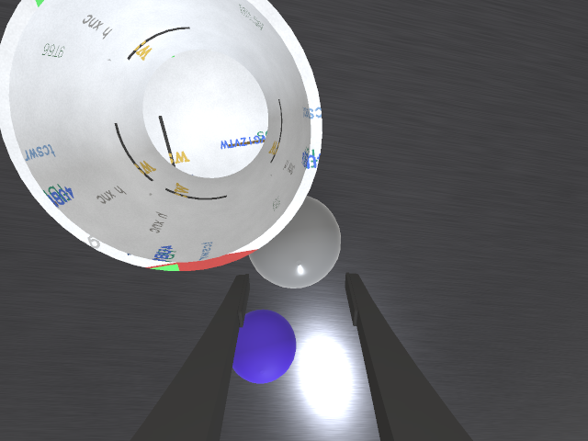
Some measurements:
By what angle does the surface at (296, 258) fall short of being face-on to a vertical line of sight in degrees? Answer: around 7 deg
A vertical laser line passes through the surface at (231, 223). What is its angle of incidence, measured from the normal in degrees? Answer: around 85 deg
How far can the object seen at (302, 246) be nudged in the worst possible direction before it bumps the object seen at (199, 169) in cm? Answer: around 1.0 centimeters
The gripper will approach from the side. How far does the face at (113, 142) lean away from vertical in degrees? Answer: around 11 deg
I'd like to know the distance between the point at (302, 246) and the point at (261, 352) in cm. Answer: around 9.6 centimeters
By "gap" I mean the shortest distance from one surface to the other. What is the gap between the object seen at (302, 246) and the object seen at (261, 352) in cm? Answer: around 3.8 centimeters
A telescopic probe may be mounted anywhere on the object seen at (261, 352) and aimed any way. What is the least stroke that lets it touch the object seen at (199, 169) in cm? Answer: around 9.5 centimeters
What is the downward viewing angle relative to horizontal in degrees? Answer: around 68 deg
